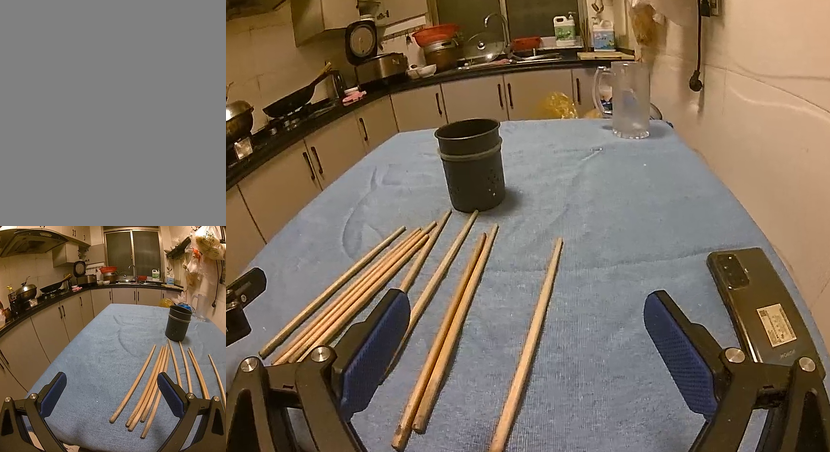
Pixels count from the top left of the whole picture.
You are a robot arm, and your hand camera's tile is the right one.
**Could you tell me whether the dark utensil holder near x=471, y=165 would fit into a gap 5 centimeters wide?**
Nope

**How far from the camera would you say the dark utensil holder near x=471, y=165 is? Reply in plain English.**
The depth is 33.3 centimeters.

